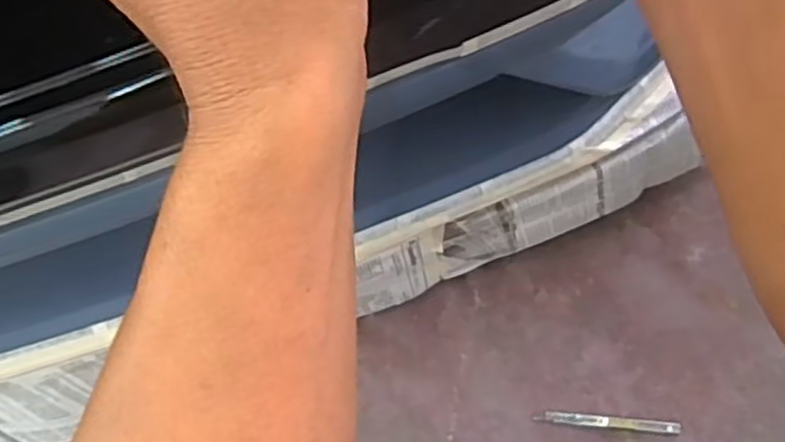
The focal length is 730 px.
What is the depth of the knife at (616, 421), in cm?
72.5
